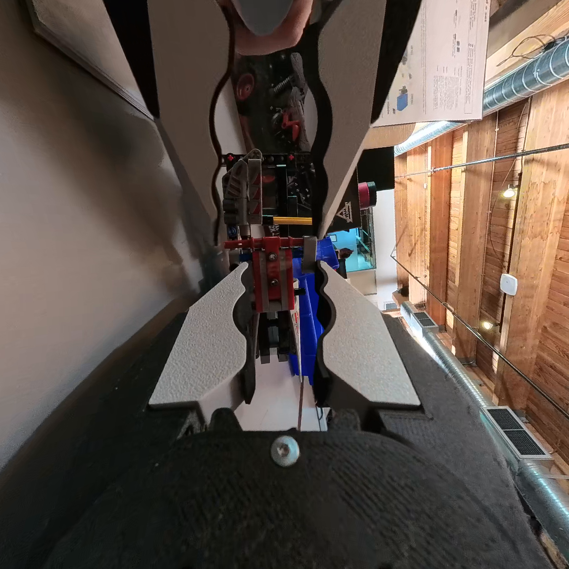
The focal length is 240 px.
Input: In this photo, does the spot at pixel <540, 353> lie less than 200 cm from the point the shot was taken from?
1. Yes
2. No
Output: 2
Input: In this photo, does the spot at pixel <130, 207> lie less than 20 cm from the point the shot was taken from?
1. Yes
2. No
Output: 1
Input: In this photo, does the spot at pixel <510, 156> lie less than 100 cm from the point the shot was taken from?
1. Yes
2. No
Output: 2
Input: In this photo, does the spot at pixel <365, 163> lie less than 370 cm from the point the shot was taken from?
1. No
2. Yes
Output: 2
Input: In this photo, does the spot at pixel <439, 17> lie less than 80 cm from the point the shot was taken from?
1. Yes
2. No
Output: 1
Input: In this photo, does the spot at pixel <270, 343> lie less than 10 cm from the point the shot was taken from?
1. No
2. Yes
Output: 1
